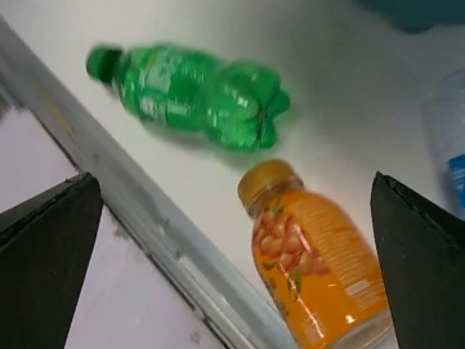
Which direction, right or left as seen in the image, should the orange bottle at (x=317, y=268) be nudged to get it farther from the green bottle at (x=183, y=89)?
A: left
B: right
B

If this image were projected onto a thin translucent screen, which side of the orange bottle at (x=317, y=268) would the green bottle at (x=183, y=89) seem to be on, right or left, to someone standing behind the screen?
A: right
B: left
A

